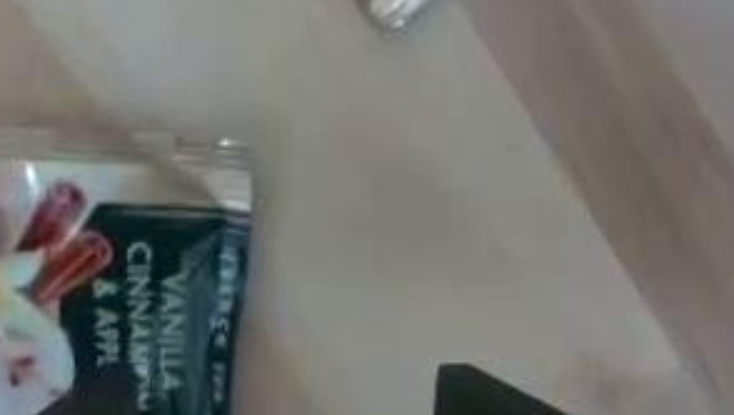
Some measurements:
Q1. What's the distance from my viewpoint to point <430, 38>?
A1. approx. 12.4 centimeters

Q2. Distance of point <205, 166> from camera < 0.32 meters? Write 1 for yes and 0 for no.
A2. 1

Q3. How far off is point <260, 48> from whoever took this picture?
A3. approx. 12.4 centimeters

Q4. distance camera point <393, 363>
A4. approx. 13.8 centimeters

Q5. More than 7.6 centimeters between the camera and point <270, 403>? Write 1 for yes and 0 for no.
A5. 1

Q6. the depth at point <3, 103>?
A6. approx. 12.5 centimeters

